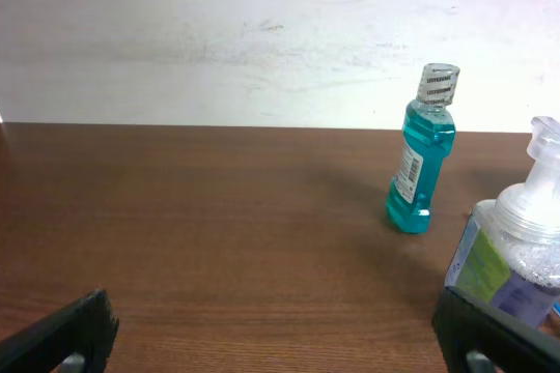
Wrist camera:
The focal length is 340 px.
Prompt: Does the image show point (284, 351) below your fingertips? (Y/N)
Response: Y.

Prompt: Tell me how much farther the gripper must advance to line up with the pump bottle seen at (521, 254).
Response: The pump bottle seen at (521, 254): 104 millimetres.

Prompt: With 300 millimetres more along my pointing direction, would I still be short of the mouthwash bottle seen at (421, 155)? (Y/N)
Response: N.

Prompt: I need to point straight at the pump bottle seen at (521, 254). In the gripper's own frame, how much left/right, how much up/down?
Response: The in-plane displacement from the gripper axis to the pump bottle seen at (521, 254) amounts to 158 millimetres to the right and 61 millimetres down.

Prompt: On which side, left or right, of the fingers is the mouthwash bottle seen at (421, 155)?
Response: Right, that's it.

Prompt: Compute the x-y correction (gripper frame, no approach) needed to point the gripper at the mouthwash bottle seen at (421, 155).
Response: The alignment correction needed for the mouthwash bottle seen at (421, 155) in the gripper's frame is 140 millimetres to the right and 44 millimetres down.

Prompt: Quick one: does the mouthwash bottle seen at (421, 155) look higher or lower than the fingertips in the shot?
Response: The mouthwash bottle seen at (421, 155) is higher in the shot.

